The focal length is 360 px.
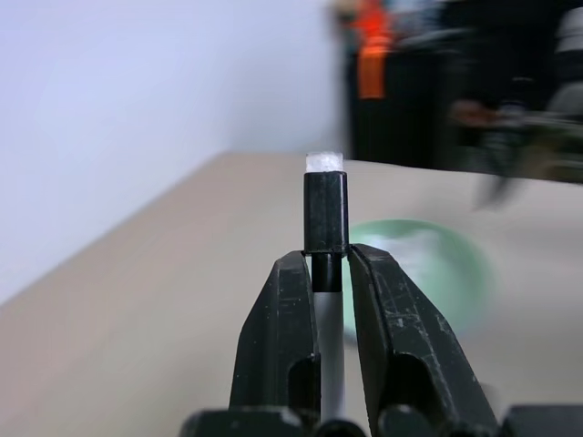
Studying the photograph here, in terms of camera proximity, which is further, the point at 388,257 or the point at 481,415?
the point at 388,257

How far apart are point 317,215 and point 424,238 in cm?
35.6

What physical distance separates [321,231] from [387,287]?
0.110 feet

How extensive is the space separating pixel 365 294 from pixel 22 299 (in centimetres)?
55.4

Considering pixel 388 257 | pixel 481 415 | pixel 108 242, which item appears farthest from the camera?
pixel 108 242

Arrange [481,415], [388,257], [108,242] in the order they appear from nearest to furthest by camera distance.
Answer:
[481,415] < [388,257] < [108,242]

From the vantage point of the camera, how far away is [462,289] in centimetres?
36.0

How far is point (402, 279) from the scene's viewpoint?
77 millimetres

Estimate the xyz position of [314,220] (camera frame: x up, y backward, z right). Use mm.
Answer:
(0, -105, 7)

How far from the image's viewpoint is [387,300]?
70 millimetres

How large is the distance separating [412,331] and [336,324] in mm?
39

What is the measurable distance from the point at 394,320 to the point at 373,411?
18 millimetres

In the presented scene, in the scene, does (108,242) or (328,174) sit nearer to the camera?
(328,174)

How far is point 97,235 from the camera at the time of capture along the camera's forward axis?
0.606 meters

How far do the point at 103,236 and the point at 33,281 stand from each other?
4.64 inches

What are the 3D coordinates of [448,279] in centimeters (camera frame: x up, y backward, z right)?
(-6.3, -37.2, 16.3)

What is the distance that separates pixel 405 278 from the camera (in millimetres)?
77

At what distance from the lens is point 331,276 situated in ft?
0.329

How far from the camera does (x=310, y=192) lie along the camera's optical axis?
0.108m

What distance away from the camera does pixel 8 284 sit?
0.505 meters

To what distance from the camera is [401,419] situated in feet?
0.181

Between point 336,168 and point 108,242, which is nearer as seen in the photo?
point 336,168

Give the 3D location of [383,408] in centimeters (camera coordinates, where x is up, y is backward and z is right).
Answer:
(-3.4, -6.4, 1.6)
